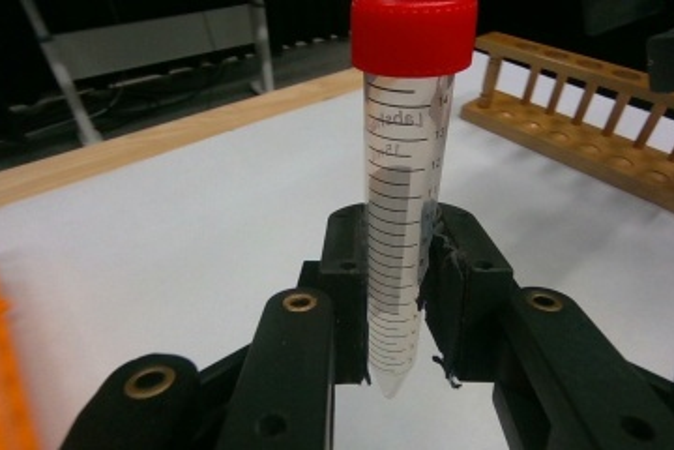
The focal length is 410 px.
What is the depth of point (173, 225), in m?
0.306
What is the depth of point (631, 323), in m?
0.252
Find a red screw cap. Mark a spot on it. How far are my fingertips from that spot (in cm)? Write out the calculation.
Where the fingertips would meet: at (394, 253), depth ~ 11.4 cm
Red screw cap: at (412, 36), depth ~ 6.4 cm
Forward = object depth - fingertip depth = 6.4 - 11.4 = -5.0 cm
Right of the fingertips ~ -0.1 cm
Down from the fingertips ~ -3.7 cm
Distance = sqrt(forward**2 + right**2 + down**2) = sqrt((-5.0)**2 + (-0.1)**2 + (-3.7)**2) = 6.2 cm
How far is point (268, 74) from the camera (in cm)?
179.6
